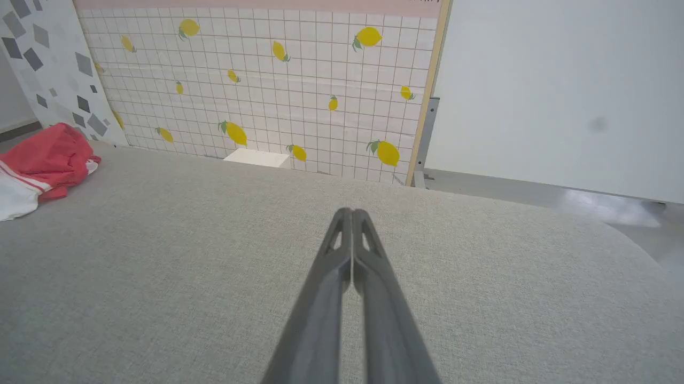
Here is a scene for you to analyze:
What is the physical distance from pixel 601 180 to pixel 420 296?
1252 mm

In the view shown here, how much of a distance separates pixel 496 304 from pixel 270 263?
236mm

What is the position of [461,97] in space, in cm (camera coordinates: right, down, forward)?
(44.9, -35.1, 97.9)

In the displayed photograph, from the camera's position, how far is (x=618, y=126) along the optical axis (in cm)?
91.5

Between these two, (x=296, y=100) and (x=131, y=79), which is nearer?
(x=296, y=100)

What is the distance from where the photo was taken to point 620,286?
0.295 meters

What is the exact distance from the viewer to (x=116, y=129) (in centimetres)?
115.7

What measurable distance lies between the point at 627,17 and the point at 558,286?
1.028 metres

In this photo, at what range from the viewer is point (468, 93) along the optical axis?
0.966 m

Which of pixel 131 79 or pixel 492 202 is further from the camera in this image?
pixel 131 79

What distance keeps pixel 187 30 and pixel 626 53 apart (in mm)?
1451

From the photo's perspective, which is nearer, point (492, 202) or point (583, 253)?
point (583, 253)

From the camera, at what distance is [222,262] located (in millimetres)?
283

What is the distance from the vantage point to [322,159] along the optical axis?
1.023m

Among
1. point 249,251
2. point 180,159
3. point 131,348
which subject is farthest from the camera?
point 180,159

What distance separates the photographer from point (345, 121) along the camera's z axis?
923mm

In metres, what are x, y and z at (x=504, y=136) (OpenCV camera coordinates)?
(0.635, -0.214, 1.020)

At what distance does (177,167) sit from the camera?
470 mm

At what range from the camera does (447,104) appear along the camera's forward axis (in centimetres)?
100.1

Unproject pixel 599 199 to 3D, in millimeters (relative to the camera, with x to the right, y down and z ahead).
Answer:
(1114, 37, 1098)

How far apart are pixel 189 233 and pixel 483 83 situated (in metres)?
1.034

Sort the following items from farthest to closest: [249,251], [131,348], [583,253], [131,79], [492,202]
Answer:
[131,79]
[492,202]
[583,253]
[249,251]
[131,348]

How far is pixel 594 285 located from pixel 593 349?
98mm
